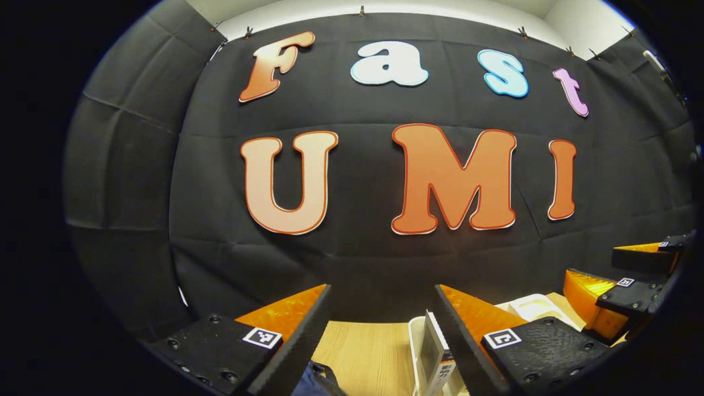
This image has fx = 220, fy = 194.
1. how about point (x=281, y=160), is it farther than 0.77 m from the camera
nope
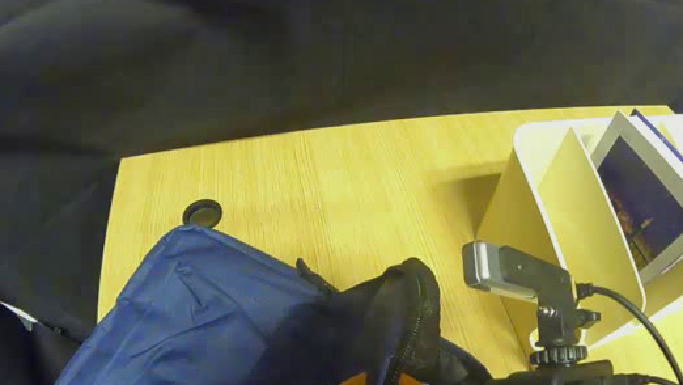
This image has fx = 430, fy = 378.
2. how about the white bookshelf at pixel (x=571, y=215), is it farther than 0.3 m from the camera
yep
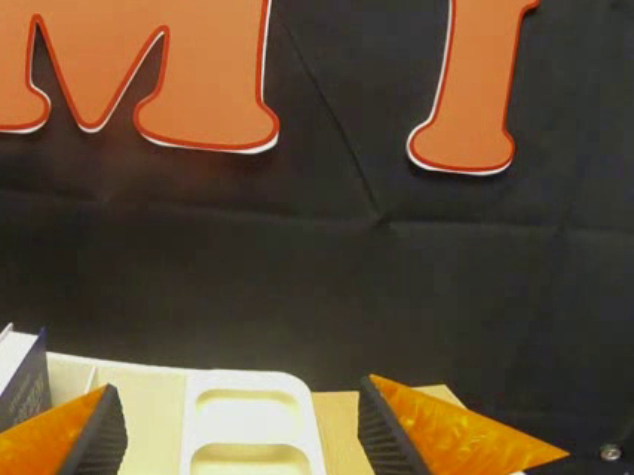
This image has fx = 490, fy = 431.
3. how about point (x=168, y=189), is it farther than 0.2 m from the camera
yep
